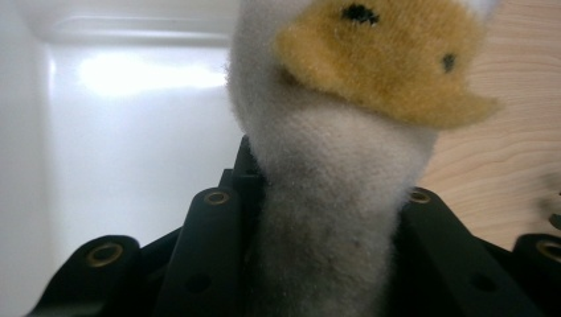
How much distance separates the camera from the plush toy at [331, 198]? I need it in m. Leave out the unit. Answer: 0.063
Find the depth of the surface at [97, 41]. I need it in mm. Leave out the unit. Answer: 223
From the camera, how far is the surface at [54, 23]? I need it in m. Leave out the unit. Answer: 0.216
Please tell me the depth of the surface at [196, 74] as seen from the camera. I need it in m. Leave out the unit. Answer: 0.242
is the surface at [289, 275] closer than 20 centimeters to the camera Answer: yes
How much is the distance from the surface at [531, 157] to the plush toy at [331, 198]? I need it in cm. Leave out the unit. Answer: 41.1
